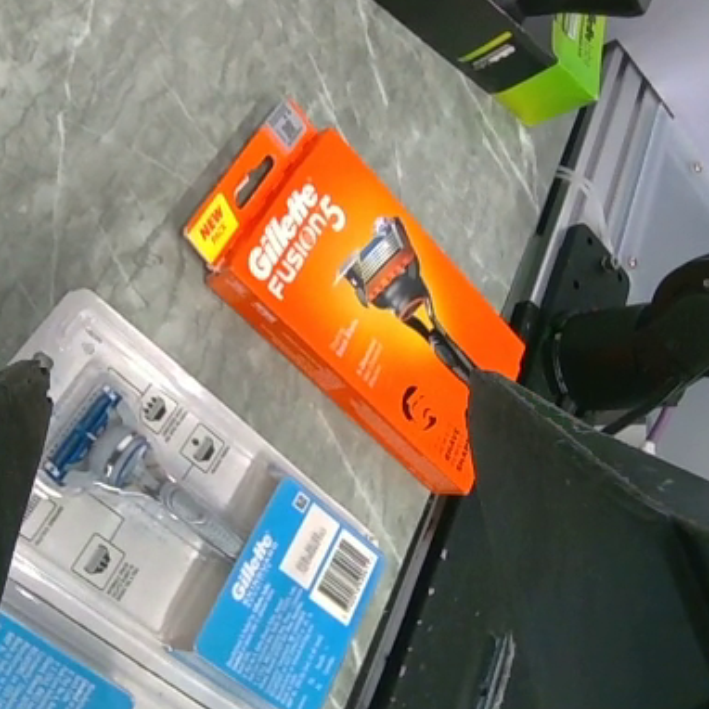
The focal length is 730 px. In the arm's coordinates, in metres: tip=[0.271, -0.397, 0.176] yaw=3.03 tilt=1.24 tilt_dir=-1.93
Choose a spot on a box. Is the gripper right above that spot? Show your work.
Box: at (310, 245)
Where the gripper would land: (31, 434)
Offset right in the image ≈ 0.113 m
Offset up in the image ≈ 0.094 m
Image right, in the arm's axes = (cos(yaw), sin(yaw)) = (cos(3.03), sin(3.03)) = (-0.994, 0.111)
Image up, in the arm's axes = (-sin(yaw), cos(yaw)) = (-0.111, -0.994)
Move = offset right · image right + offset up · image up = 0.113 · (-0.994, 0.111) + 0.094 · (-0.111, -0.994) = (-0.123, -0.081) m
Goal = tip + move = (0.271, -0.397) + (-0.123, -0.081) = (0.148, -0.478) m
Distance to move = √((-0.123)² + (-0.081)²) = 0.147 m
Lined up (within 0.02 m)? 0.147 ≥ 0.02, so no
